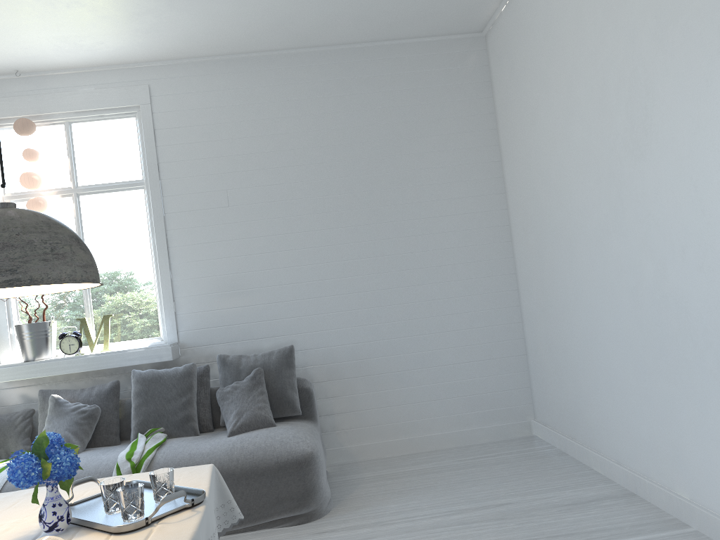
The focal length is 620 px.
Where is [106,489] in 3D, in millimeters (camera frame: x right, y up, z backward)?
(-952, -782, -2341)

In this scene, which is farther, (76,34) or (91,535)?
(76,34)

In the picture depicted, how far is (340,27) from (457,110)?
127 centimetres

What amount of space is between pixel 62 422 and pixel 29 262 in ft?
9.85

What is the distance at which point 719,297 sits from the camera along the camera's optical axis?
289 centimetres

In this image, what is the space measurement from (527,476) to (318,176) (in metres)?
3.01

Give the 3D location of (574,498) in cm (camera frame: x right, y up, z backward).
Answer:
(134, -136, -391)

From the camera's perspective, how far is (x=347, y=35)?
540 centimetres

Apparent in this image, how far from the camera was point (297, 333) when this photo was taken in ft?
18.0

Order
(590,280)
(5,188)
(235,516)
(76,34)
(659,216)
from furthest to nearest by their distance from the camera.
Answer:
(5,188), (76,34), (590,280), (659,216), (235,516)

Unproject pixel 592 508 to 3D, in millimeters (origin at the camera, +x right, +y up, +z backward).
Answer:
(1387, -1353, -3721)

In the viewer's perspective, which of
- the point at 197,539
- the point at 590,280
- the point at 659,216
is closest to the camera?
the point at 197,539

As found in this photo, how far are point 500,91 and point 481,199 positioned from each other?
37.4 inches

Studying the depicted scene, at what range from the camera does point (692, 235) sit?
3.03 m

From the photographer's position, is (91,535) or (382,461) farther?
(382,461)

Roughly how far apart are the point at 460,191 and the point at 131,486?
4.09 metres

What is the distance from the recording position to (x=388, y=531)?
12.3 feet

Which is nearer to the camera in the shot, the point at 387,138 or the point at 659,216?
the point at 659,216

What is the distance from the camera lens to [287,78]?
556 centimetres

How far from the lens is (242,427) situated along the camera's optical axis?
14.8 feet

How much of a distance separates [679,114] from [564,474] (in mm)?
2567

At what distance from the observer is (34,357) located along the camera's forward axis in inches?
200

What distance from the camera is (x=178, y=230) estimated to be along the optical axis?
17.8 ft
